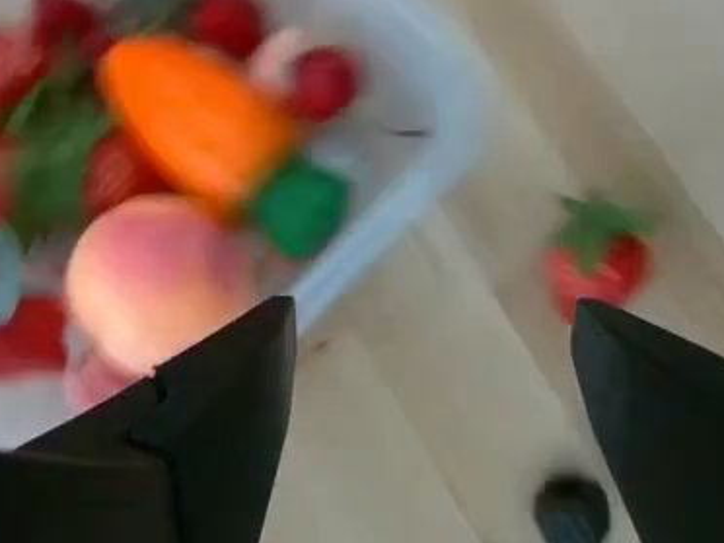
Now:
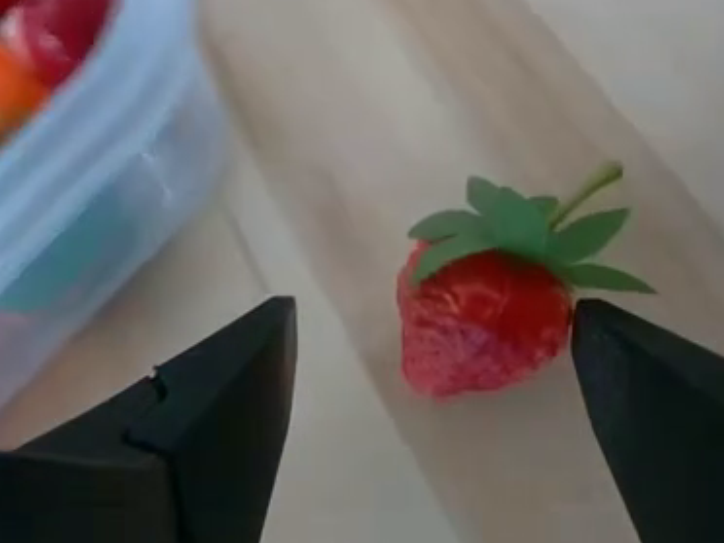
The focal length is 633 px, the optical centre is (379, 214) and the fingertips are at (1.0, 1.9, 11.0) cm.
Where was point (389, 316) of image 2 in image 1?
[520, 281]
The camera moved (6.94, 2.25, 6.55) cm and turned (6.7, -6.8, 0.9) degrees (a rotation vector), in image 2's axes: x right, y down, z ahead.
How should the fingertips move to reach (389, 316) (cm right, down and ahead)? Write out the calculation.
In image 1: (520, 281)
Lens distortion: small
With the camera's turn undone = (520, 281) rotated by (-6.7, 6.8, -0.9) degrees = (607, 358)
Disparity in x = 607 - 389 = 218 px
Pixels from centre = 607 - 379 = 228 px
Depth = (focal length * move right - pixels from centre * move ahead) / disparity = (633 * 6.94 - 228 * 6.55) / 218 = (4393.02 - 1493.4) / 218 = 2899.62 / 218 = 13.3 cm
Right of the camera = (x - centre x) * depth / focal length = (389 - 379) * 13.3 / 633 = 0.2 cm
Down from the camera = (y - centre y) * depth / focal length = (316 - 214) * 13.3 / 633 = 2.1 cm
Offset = (right, down, depth) - fingertips = (0.2, 2.1, 13.3) - (1.0, 1.9, 11.0) = (-0.8, 0.2, 2.3) cm
Would closing now pinch that exact spot? no
